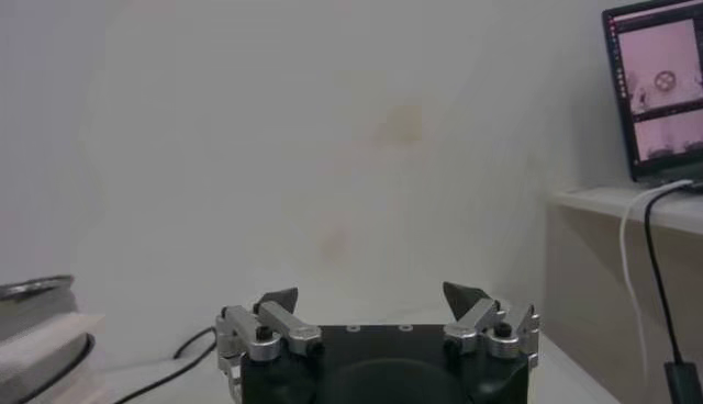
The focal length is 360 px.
**Give the depth of the point at (257, 267) relative to the camera. Give it in inches.**
24 inches.

**Is the point at (572, 214) nearer the camera than the point at (388, 348), or is it the reverse?**
The point at (388, 348).

**How far is the point at (519, 139) from me, looking through this camera? Give it in inches.**
24 inches.

**Between the point at (626, 134) and the point at (519, 139), what's the distance? Give it in inches.**
6 inches.

**Find the distance between the point at (626, 134) and the camera. Give it in inches.**
21 inches.

**I want to know how far the point at (30, 242) is from the camera. Give it in inches.**
24 inches.

